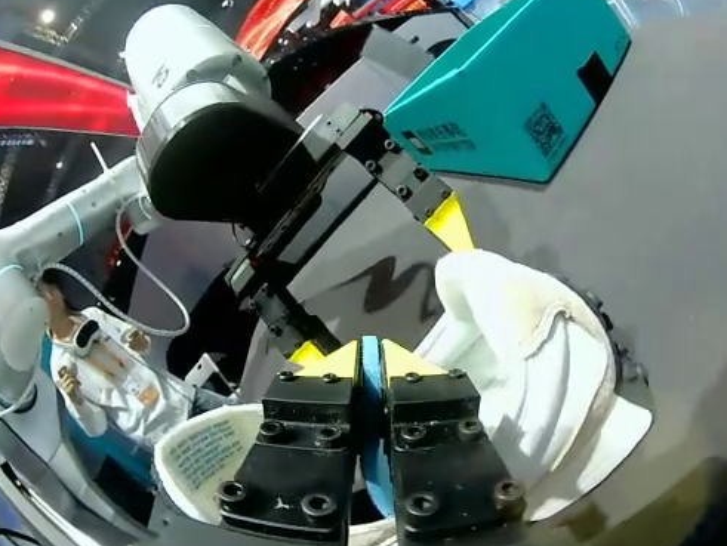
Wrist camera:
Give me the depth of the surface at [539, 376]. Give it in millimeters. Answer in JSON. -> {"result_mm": 77}
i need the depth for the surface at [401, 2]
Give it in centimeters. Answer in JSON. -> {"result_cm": 468.7}
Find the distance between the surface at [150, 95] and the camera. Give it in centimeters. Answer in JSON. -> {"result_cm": 16.1}
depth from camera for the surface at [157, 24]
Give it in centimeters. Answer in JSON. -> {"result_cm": 16.9}
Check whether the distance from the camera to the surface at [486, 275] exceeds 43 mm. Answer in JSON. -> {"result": true}
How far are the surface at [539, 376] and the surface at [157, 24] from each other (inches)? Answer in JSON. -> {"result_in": 14.0}
